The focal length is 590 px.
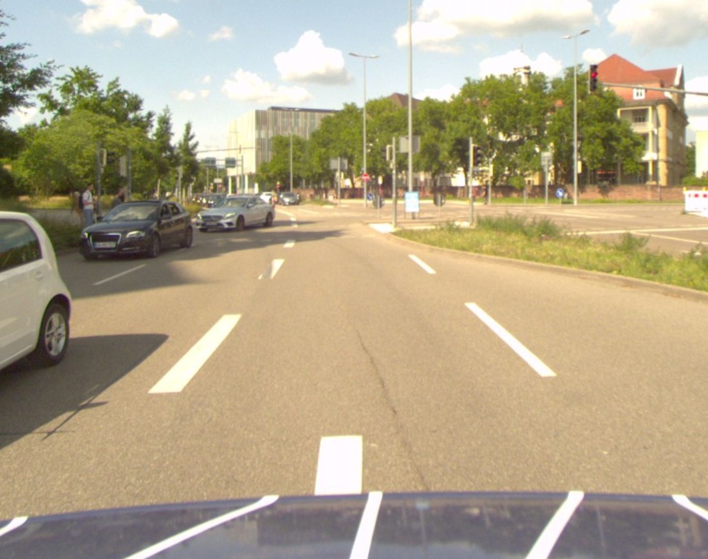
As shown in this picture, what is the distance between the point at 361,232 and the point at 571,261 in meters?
11.2

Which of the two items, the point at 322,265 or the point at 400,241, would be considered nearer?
the point at 322,265

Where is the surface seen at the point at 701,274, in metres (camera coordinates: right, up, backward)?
(5.10, 0.07, -8.53)

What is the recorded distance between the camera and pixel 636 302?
8098 millimetres

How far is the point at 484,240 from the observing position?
1579 centimetres

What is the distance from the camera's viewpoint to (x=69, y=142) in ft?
148

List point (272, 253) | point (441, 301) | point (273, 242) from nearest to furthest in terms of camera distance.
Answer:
1. point (441, 301)
2. point (272, 253)
3. point (273, 242)

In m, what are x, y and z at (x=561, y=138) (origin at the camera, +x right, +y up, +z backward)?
(28.05, 18.92, -76.62)

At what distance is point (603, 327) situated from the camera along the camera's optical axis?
22.4ft

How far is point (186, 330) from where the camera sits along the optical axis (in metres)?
7.64

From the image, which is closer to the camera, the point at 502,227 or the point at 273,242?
the point at 502,227

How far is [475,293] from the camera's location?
30.5 feet

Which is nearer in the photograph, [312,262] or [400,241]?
[312,262]

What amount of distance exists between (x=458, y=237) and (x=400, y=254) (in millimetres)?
2595

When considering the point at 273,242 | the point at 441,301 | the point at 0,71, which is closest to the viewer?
the point at 441,301

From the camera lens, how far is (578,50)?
130 feet

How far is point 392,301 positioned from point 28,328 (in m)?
4.93

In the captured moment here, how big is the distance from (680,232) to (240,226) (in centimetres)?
1607

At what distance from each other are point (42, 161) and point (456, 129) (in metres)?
44.3

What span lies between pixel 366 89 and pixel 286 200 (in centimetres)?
2014

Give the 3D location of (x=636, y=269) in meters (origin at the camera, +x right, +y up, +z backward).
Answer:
(4.64, 0.19, -9.57)

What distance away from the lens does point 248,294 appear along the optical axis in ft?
33.0

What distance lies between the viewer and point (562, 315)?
7.46 meters
